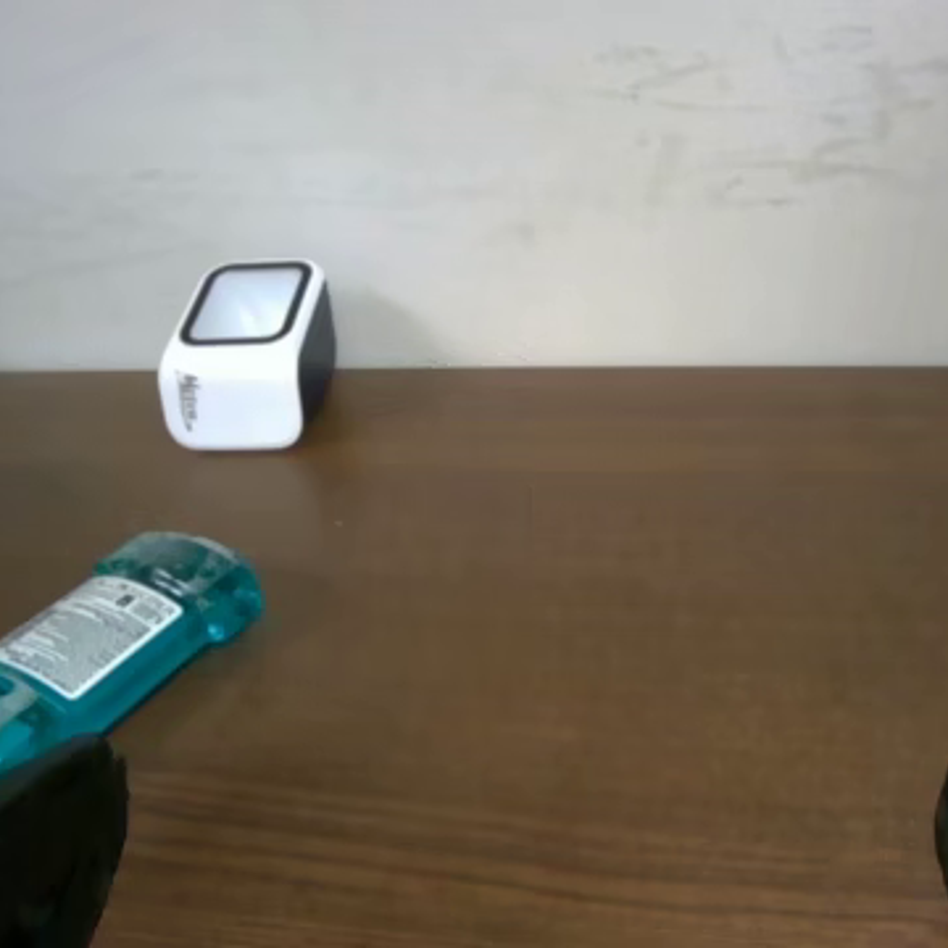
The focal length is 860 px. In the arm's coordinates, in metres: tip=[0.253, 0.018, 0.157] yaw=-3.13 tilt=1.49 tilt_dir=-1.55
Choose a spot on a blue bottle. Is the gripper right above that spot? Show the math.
Blue bottle: at (169, 601)
Where the gripper would land: below the image
Offset right in the image ~ -0.160 m
Offset up in the image ~ 0.216 m
Image right, in the arm's axes = (cos(yaw), sin(yaw)) = (cos(-3.13), sin(-3.13)) = (-1.000, -0.012)
Image up, in the arm's axes = (-sin(yaw), cos(yaw)) = (0.012, -1.000)
Move = offset right * image right + offset up * image up = -0.160 * (-1.000, -0.012) + 0.216 * (0.012, -1.000) = (0.163, -0.214) m
New position = tip + move = (0.253, 0.018) + (0.163, -0.214) = (0.416, -0.196) m
Length of the move = sqrt(0.163**2 + (-0.214)**2) = 0.269 m
Lined up (within 0.02 m)? 0.269 >= 0.02, so no
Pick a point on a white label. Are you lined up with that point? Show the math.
White label: at (88, 633)
Where the gripper would land: below the image
Offset right in the image ~ -0.184 m
Offset up in the image ~ 0.193 m
Image right, in the arm's axes = (cos(yaw), sin(yaw)) = (cos(-3.13), sin(-3.13)) = (-1.000, -0.012)
Image up, in the arm's axes = (-sin(yaw), cos(yaw)) = (0.012, -1.000)
Move = offset right * image right + offset up * image up = -0.184 * (-1.000, -0.012) + 0.193 * (0.012, -1.000) = (0.186, -0.191) m
New position = tip + move = (0.253, 0.018) + (0.186, -0.191) = (0.439, -0.173) m
Length of the move = sqrt(0.186**2 + (-0.191)**2) = 0.267 m
Lined up (within 0.02 m)? 0.267 >= 0.02, so no
